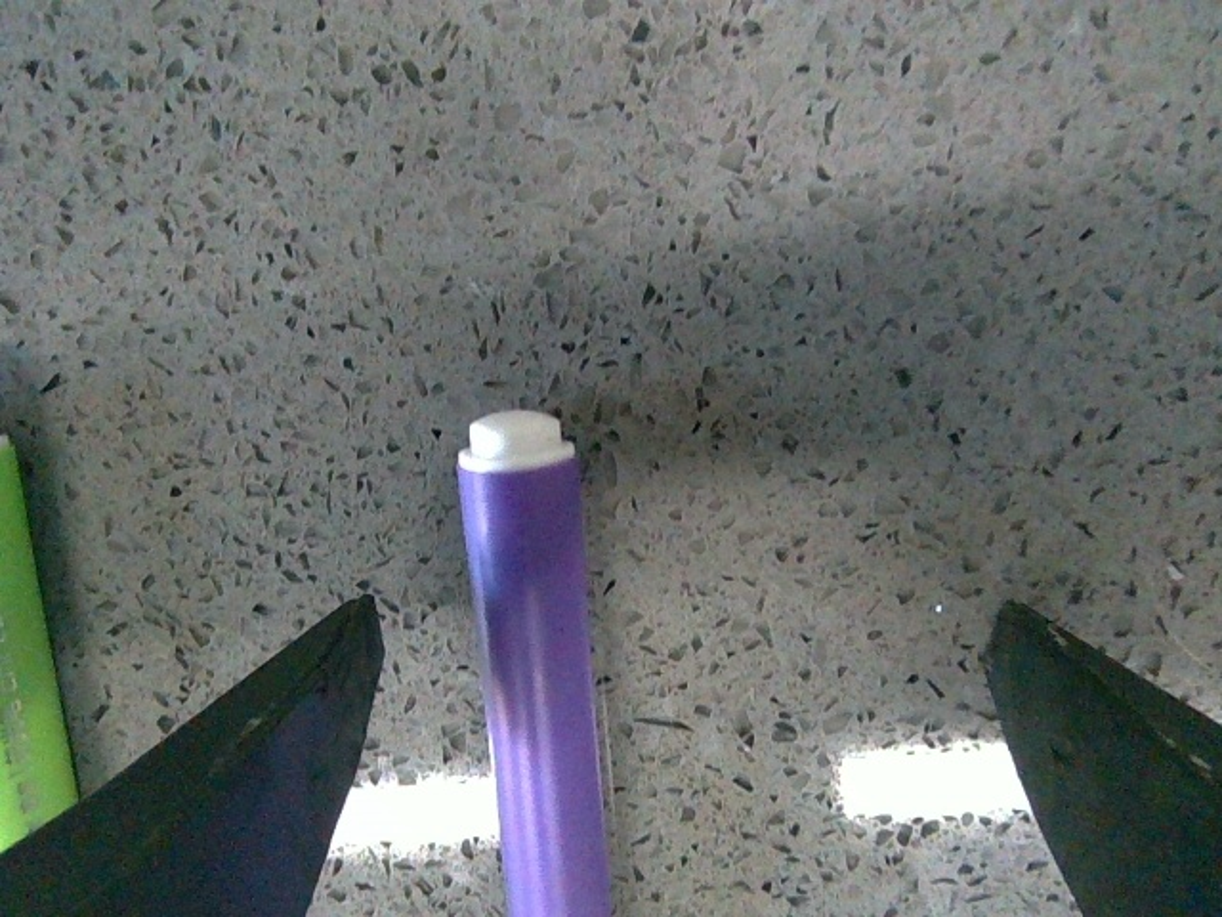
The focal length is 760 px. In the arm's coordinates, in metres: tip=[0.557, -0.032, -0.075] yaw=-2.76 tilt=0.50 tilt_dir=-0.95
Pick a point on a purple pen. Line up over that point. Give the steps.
Purple pen: pixel (520, 482)
Going straight down, the gripper lands at: (677, 621)
Gap right in the image ~ -0.019 m
Gap up in the image ~ 0.020 m
Image right, in the arm's axes = (cos(yaw), sin(yaw)) = (cos(-2.76), sin(-2.76)) = (-0.928, -0.372)
Image up, in the arm's axes = (-sin(yaw), cos(yaw)) = (0.372, -0.928)
Move = gap right * image right + gap up * image up = -0.019 * (-0.928, -0.372) + 0.020 * (0.372, -0.928) = (0.025, -0.011) m
Target = tip + move = (0.557, -0.032) + (0.025, -0.011) = (0.582, -0.043) m
Distance to move = sqrt(0.025**2 + (-0.011)**2) = 0.027 m
Lined up already (within 0.02 m)? 0.027 >= 0.02, so no
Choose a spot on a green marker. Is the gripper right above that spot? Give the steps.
Green marker: pixel (35, 759)
Going straight down, the gripper lands at: (677, 621)
Gap right in the image ~ -0.095 m
Gap up in the image ~ -0.024 m
Image right, in the arm's axes = (cos(yaw), sin(yaw)) = (cos(-2.76), sin(-2.76)) = (-0.928, -0.372)
Image up, in the arm's axes = (-sin(yaw), cos(yaw)) = (0.372, -0.928)
Move = gap right * image right + gap up * image up = -0.095 * (-0.928, -0.372) + (-0.024) * (0.372, -0.928) = (0.079, 0.058) m
Target = tip + move = (0.557, -0.032) + (0.079, 0.058) = (0.636, 0.026) m
Distance to move = sqrt(0.079**2 + 0.058**2) = 0.098 m
Lined up (within 0.02 m)? 0.098 >= 0.02, so no
